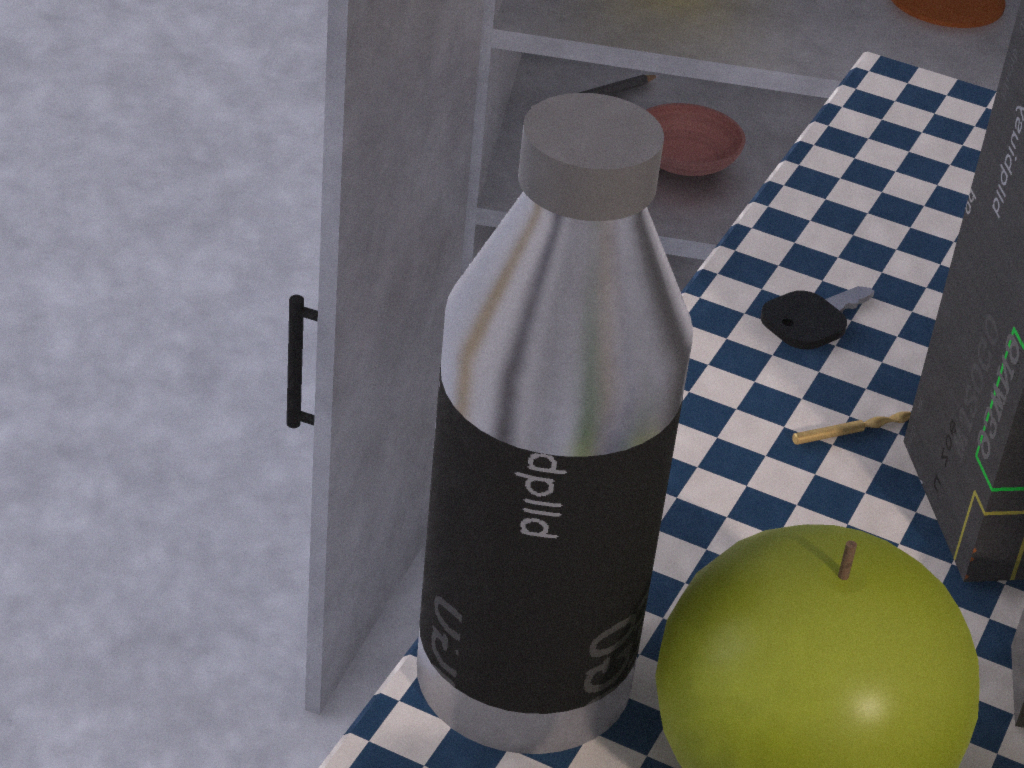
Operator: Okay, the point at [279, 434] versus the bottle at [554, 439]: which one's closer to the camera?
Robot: the bottle at [554, 439]
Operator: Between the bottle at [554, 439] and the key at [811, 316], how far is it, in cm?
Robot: 23 cm
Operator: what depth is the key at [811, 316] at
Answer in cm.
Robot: 68 cm
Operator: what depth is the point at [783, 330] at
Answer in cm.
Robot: 67 cm
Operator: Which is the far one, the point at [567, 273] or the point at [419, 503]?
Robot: the point at [419, 503]
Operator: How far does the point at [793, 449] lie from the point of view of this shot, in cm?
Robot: 63 cm
